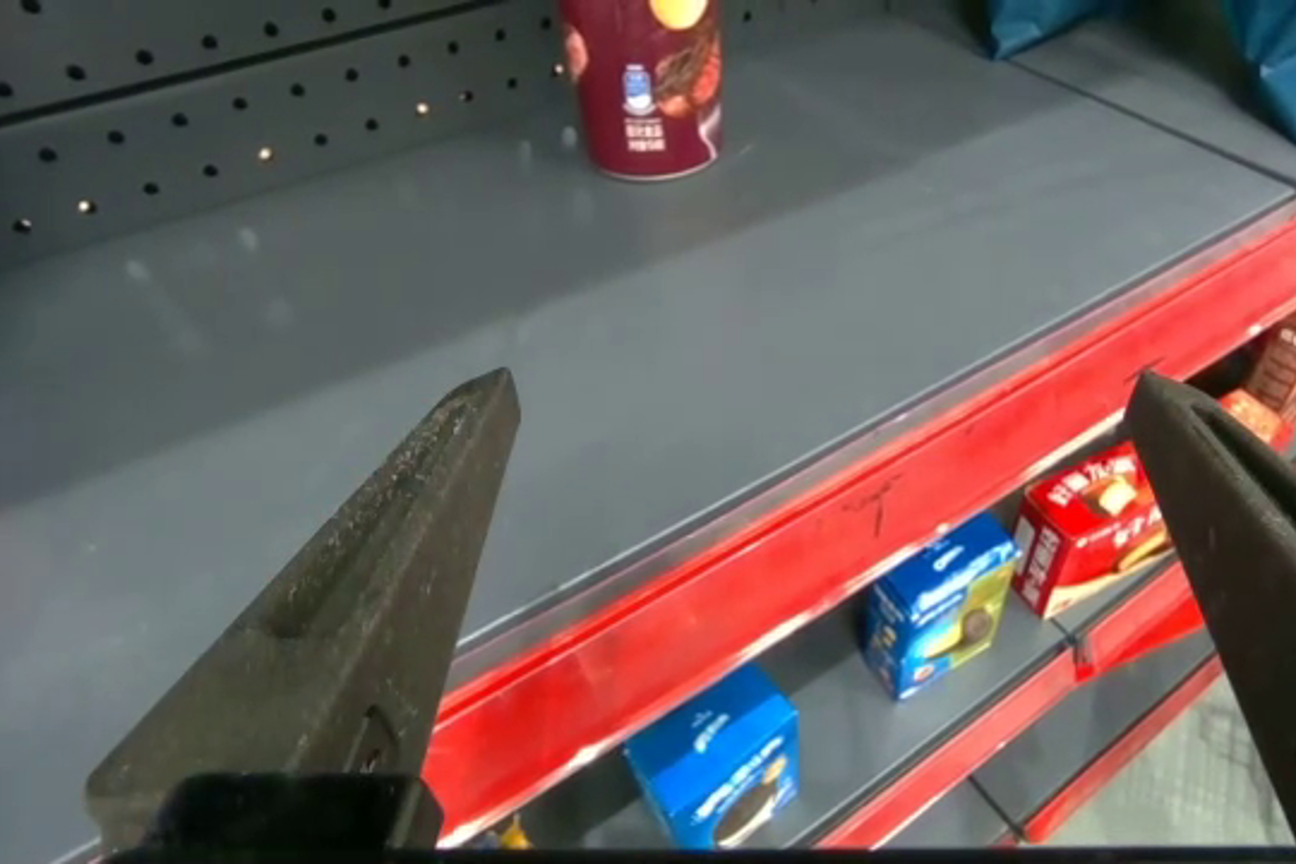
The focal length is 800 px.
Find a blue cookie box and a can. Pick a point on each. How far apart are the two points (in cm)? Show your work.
Blue cookie box: at (709, 747), depth ≈ 44.0 cm
Can: at (642, 44), depth ≈ 30.3 cm
Offset across the image ≈ 32.2 cm
Depth offset = 44.0 - 30.3 = 13.7 cm
Straight-line distance = √(offset across the image² + depth offset²) = √(32.2² + 13.7²) = 35.0 cm
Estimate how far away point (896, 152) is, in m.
0.354
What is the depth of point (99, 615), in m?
0.207
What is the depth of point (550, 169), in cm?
34.6
